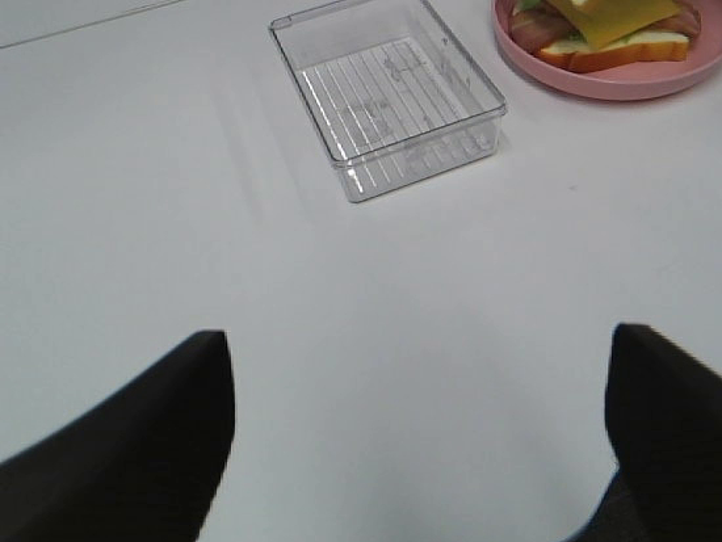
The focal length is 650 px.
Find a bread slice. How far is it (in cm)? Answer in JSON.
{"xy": [646, 46], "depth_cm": 53.8}
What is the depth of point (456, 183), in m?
0.48
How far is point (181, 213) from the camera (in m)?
0.48
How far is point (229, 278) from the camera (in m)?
0.44
